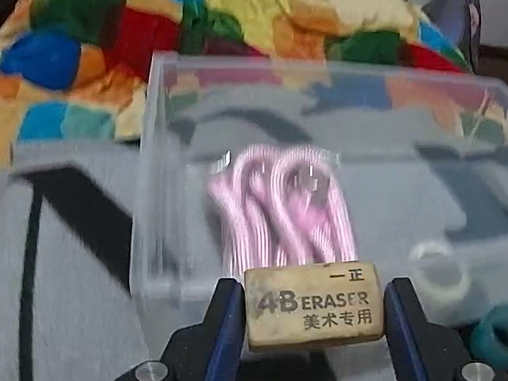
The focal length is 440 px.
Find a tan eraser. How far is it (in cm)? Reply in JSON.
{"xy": [302, 307], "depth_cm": 11.7}
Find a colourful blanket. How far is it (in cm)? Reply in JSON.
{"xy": [63, 71], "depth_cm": 52.1}
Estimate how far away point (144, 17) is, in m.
0.614
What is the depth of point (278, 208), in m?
0.233
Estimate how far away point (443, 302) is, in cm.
19.7
